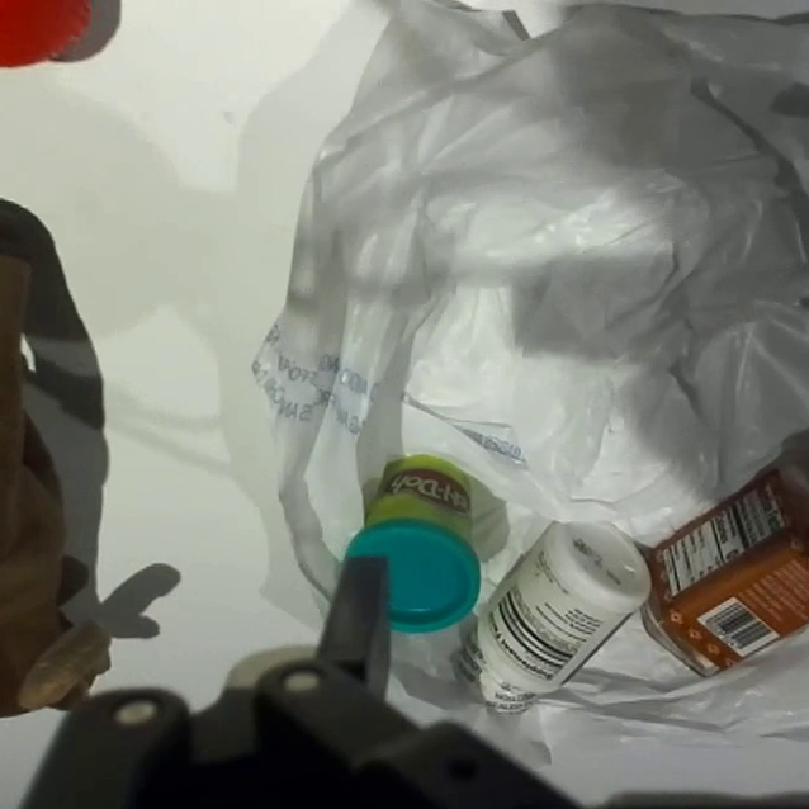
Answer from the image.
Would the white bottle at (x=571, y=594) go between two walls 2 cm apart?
Nope.

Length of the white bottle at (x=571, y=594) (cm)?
9.0 cm end to end.

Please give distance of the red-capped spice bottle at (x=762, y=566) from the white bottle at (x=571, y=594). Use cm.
Approximately 7.0 cm.

